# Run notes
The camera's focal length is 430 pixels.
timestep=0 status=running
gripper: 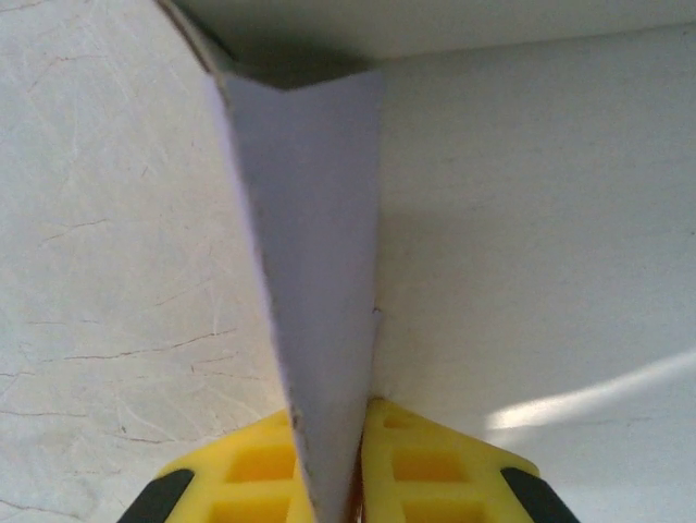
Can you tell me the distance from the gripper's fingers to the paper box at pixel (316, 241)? Approx. 1.8 inches.
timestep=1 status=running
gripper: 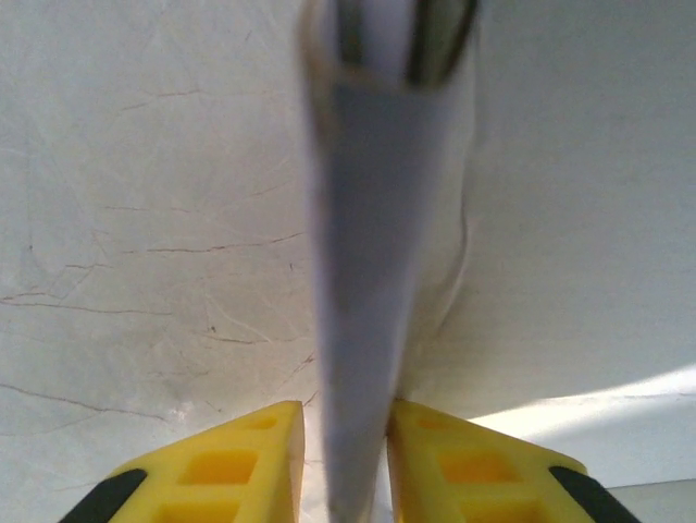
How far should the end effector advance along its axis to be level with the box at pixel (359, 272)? Approx. 0.9 inches.
